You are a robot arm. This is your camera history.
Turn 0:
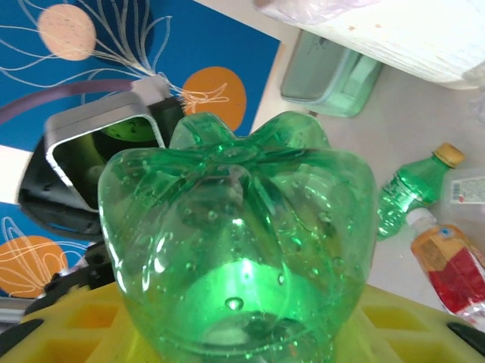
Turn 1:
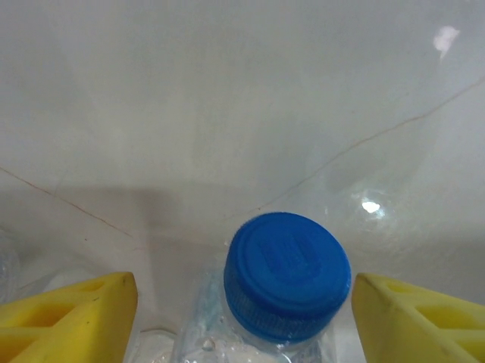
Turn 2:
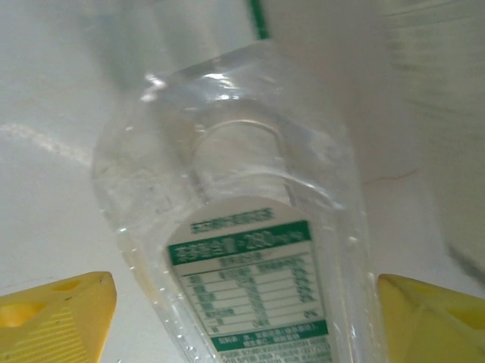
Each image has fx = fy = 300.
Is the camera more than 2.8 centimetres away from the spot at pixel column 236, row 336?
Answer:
Yes
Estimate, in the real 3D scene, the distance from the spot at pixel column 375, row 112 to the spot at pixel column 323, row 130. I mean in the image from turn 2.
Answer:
About 2.0 centimetres
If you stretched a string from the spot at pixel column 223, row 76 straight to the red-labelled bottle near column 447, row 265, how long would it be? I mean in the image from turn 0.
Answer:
About 57.3 centimetres
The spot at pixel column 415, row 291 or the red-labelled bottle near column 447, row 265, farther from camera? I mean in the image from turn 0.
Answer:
The spot at pixel column 415, row 291
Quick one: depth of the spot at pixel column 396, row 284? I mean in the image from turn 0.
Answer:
About 42.3 centimetres
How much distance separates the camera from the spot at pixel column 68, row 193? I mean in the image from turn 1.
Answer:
About 11.9 centimetres
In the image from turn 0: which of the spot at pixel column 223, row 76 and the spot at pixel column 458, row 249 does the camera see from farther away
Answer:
The spot at pixel column 223, row 76
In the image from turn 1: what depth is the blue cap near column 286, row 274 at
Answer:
About 6.9 centimetres
